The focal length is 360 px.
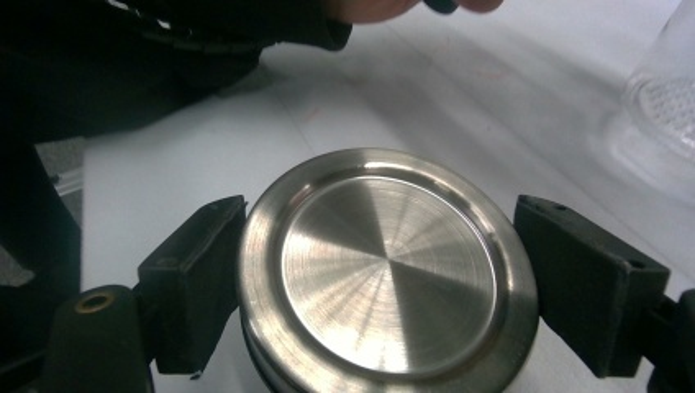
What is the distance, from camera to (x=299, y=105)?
19.7 centimetres

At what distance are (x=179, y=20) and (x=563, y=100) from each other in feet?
0.643

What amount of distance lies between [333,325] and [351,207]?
0.090ft

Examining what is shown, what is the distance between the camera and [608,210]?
143 millimetres

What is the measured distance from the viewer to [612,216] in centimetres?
14.1

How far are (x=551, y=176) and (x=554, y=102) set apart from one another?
0.175 feet

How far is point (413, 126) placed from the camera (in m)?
0.181

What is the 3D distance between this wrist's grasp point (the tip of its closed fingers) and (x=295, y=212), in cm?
3.6

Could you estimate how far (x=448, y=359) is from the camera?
0.066 meters

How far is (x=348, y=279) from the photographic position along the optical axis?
75 millimetres

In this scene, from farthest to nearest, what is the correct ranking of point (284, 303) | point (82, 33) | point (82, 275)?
point (82, 33), point (82, 275), point (284, 303)

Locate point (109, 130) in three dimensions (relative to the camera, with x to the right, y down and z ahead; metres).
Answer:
(-0.131, -0.036, 0.195)

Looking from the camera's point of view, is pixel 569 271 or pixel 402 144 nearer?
pixel 569 271

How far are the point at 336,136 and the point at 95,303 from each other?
0.438 feet

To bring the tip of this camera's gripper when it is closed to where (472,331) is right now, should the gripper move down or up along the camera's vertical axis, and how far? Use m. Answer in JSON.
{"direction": "down", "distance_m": 0.020}

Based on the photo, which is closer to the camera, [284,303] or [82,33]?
[284,303]

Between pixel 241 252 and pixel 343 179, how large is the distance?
1.17 inches

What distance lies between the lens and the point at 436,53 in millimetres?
220

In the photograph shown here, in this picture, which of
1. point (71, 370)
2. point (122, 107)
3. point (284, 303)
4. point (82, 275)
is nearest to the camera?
point (71, 370)

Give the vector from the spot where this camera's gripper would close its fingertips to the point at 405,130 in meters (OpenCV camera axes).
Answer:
(0.021, -0.040, 0.067)

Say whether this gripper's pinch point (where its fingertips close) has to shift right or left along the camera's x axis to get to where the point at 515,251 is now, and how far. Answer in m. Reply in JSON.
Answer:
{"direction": "right", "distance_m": 0.029}

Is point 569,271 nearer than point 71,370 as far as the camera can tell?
No

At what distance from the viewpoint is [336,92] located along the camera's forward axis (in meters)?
0.203

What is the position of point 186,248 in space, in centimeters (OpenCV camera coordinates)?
(-3.1, 1.0, 6.9)

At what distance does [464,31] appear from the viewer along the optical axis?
0.766ft

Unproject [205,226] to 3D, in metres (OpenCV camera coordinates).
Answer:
(-0.031, 0.007, 0.078)

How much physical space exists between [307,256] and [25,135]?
0.208 metres
